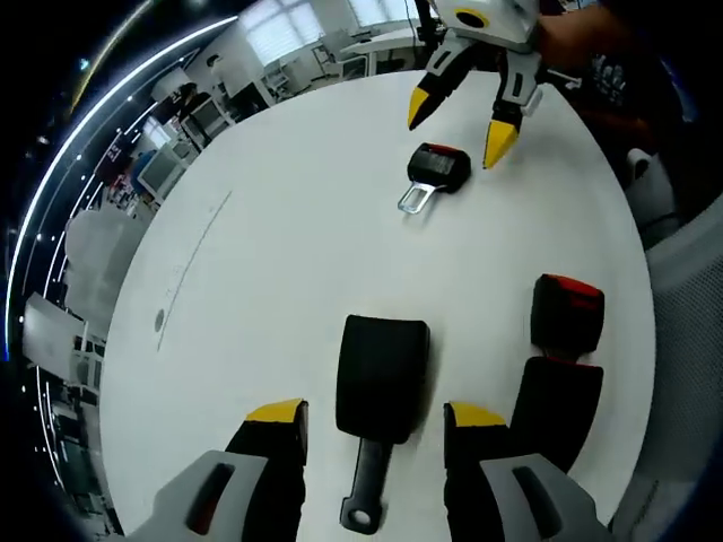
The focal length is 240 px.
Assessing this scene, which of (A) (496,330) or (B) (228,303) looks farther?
(B) (228,303)

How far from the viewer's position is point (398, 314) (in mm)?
169

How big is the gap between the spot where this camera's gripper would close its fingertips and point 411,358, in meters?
0.029

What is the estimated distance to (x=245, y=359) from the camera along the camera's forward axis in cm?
19.0

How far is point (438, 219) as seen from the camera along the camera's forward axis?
0.193m

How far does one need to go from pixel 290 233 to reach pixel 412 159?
0.146 m

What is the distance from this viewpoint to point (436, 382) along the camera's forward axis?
0.469 ft

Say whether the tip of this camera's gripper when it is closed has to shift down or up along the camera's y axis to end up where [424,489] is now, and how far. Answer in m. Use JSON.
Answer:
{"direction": "down", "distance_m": 0.073}

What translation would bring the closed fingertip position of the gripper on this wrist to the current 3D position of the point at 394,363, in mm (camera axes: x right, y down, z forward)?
(9, -17, 12)

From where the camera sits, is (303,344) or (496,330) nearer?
(496,330)

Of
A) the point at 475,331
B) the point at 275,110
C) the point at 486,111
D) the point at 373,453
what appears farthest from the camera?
the point at 275,110

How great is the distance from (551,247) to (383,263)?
0.143 m

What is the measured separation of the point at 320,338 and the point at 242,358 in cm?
8.5

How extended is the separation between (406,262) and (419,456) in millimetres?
142

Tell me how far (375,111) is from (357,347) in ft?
1.239

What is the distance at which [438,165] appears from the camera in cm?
19.8

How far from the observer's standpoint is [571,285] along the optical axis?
4.40 inches

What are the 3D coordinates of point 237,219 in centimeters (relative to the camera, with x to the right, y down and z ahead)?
(-18.7, -9.5, 28.5)

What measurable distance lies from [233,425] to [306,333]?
0.118 metres

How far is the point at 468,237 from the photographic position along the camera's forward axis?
179mm

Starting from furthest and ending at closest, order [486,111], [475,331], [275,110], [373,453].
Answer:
1. [275,110]
2. [486,111]
3. [475,331]
4. [373,453]

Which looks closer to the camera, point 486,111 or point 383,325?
point 383,325

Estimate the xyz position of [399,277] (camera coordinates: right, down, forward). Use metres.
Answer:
(0.020, -0.008, 0.181)

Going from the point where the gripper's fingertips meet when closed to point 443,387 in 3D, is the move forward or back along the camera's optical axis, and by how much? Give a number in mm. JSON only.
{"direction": "forward", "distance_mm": 25}

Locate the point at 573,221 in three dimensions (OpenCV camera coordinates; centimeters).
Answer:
(18.2, -6.0, 15.4)

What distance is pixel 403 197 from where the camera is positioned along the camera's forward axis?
21.1 cm

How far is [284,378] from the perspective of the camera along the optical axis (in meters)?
0.173
